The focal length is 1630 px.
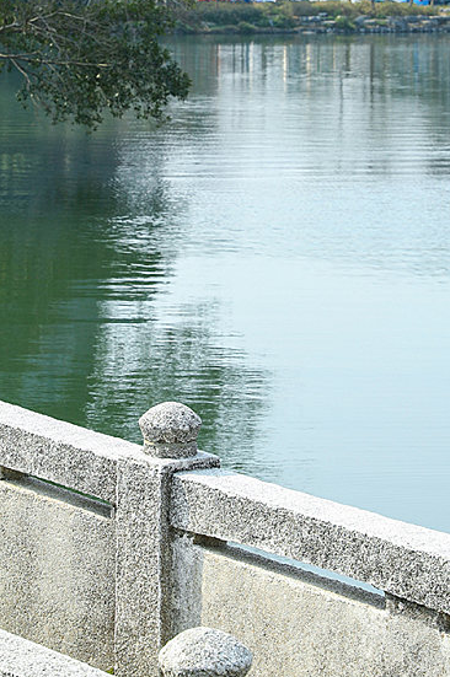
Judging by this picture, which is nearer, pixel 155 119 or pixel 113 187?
pixel 113 187

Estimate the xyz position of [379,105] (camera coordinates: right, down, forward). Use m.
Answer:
(4.47, -6.75, 47.03)

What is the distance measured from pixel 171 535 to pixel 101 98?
20.4m

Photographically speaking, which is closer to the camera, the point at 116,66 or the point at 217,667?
the point at 217,667

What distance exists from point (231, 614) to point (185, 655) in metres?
2.55

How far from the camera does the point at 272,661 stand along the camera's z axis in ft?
19.7

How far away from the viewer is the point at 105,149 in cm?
3505

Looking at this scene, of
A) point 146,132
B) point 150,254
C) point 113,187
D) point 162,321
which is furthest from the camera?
point 146,132

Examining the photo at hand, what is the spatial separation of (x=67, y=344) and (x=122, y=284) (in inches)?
123

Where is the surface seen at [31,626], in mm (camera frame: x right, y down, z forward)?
(-804, 1188, 6873)

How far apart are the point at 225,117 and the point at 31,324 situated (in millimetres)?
25662

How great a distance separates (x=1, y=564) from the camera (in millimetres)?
7005

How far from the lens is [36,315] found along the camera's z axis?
59.7 feet

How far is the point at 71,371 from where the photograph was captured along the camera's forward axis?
51.2ft

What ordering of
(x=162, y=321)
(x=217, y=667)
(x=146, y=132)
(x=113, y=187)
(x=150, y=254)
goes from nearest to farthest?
1. (x=217, y=667)
2. (x=162, y=321)
3. (x=150, y=254)
4. (x=113, y=187)
5. (x=146, y=132)

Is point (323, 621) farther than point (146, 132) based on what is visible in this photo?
No

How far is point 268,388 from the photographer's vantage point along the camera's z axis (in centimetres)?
1523

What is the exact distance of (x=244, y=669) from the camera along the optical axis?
3598mm

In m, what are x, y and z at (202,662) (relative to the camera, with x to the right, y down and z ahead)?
(-0.05, 0.69, 3.57)

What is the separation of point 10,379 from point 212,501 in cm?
948

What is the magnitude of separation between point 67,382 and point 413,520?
4.62m

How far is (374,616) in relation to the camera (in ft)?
18.4

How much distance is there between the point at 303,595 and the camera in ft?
19.3
